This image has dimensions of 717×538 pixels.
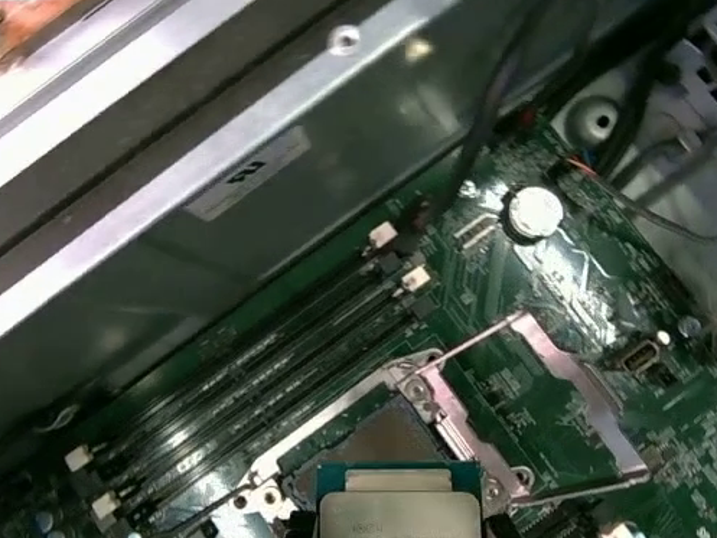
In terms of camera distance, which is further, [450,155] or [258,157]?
[450,155]

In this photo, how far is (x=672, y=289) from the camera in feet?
0.743

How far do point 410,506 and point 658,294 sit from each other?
0.475 ft

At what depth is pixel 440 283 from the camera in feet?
0.756

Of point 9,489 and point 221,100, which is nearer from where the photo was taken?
point 221,100

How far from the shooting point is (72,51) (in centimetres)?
27.1

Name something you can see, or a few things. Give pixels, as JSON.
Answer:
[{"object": "cpu cover", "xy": [576, 382]}]

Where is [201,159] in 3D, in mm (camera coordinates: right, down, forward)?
(-23, -16, 84)

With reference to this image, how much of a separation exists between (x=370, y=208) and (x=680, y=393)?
140 mm

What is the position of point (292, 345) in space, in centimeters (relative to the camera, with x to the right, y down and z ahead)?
(-2.6, 3.0, 22.5)

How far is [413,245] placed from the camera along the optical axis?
21.1 cm

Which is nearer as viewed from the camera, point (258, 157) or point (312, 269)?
point (258, 157)

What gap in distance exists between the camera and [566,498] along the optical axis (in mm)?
222

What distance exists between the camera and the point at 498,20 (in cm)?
14.4

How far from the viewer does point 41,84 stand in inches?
10.61

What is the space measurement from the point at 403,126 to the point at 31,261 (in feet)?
0.378

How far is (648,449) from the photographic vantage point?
21.9 centimetres
